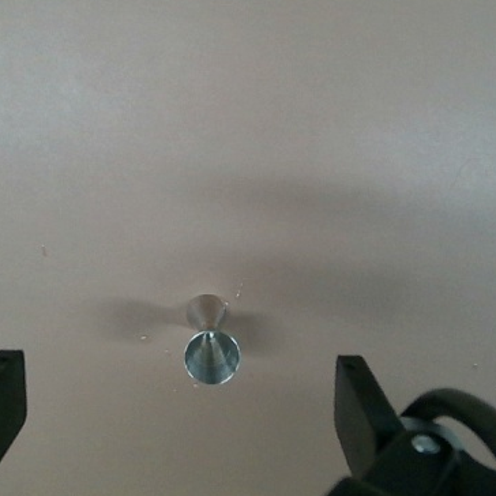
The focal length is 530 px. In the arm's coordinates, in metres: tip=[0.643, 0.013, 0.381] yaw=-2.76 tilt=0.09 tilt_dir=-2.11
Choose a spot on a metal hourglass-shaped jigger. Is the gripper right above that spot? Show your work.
Metal hourglass-shaped jigger: at (211, 352)
Where the gripper would land: (179, 228)
Offset right in the picture ≈ 0.026 m
Offset up in the picture ≈ -0.101 m
Picture right, in the arm's axes = (cos(yaw), sin(yaw)) = (cos(-2.76), sin(-2.76)) = (-0.928, -0.372)
Picture up, in the arm's axes = (-sin(yaw), cos(yaw)) = (0.372, -0.928)
Move = offset right * picture right + offset up * picture up = 0.026 * (-0.928, -0.372) + (-0.101) * (0.372, -0.928) = (-0.062, 0.084) m
New position = tip + move = (0.643, 0.013) + (-0.062, 0.084) = (0.581, 0.097) m
Length of the move = sqrt((-0.062)^2 + 0.084^2) = 0.104 m
Lined up (within 0.02 m)? 0.104 >= 0.02, so no
